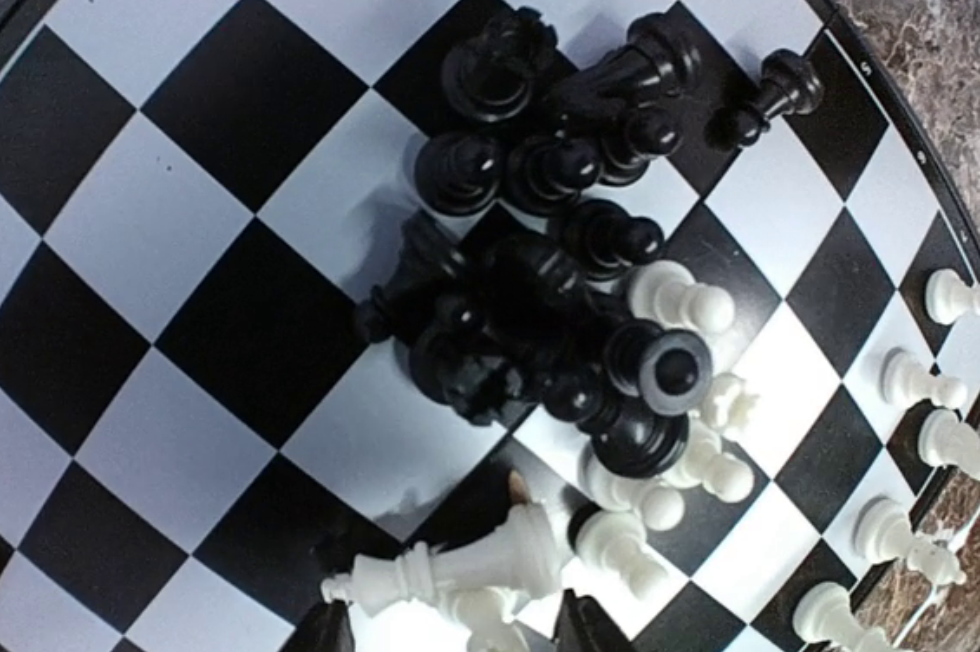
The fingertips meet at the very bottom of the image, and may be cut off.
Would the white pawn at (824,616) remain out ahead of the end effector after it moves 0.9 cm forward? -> yes
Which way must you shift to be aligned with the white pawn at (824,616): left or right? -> right
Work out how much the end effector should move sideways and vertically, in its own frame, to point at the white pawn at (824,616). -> right 10.4 cm, then down 4.3 cm
